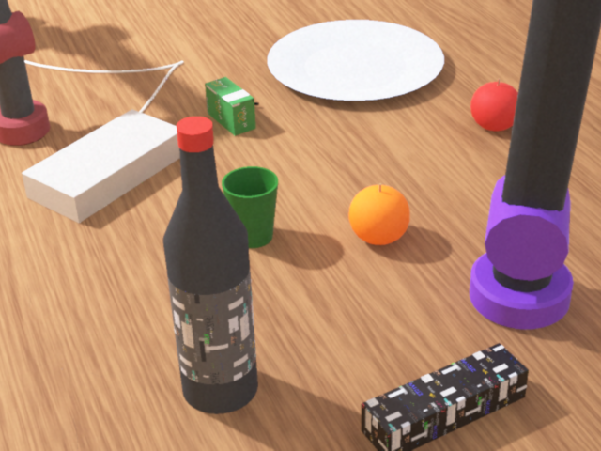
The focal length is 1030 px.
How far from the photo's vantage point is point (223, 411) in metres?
1.001

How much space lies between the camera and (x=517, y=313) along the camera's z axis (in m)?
1.074

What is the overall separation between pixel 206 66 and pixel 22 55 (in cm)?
32.0

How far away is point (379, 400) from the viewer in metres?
0.959

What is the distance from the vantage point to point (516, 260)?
104.7cm

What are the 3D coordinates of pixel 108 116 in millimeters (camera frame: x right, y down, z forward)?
(-275, -155, 1481)

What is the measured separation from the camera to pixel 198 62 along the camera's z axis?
1613mm

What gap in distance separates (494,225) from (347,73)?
0.589m

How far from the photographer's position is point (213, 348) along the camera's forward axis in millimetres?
952

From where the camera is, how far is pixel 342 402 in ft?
3.317

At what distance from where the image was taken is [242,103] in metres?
1.407

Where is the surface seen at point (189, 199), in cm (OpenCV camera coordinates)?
(-9.5, -2.2, 88.4)

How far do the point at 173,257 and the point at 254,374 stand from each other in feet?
0.562

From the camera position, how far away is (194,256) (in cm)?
89.3

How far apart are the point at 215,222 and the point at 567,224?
0.376 m

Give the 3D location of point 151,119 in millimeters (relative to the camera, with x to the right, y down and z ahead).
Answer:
(-201, -142, 1392)

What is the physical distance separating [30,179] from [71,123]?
200 mm

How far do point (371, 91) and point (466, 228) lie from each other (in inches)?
13.53
